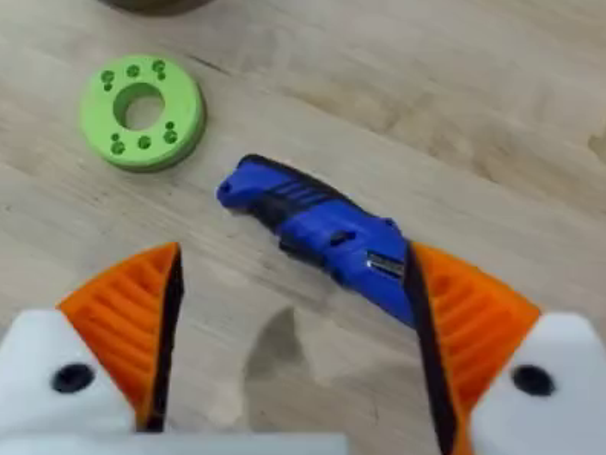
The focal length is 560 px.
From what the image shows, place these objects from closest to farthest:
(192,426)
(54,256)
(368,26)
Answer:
(192,426)
(54,256)
(368,26)

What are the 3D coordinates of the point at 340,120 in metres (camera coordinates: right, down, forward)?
(0.028, -0.080, 0.417)

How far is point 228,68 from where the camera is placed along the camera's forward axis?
430 mm

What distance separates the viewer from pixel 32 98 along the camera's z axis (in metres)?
0.429

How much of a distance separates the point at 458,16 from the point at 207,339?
12.11 inches

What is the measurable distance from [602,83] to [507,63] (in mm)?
70

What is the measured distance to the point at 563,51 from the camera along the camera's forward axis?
42.5cm

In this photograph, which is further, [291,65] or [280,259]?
[291,65]

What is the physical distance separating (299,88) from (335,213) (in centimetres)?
11.8

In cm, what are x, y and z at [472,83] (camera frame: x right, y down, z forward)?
(12.6, -10.8, 42.1)

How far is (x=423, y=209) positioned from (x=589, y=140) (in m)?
0.131

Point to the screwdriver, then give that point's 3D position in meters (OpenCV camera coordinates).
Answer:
(322, 236), at (0.012, 0.006, 0.359)

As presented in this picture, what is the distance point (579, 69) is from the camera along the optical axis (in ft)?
1.383

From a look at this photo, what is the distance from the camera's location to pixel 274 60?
1.413 ft

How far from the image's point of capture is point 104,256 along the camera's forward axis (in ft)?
1.307

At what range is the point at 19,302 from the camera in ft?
1.292

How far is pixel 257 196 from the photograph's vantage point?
1.216 ft
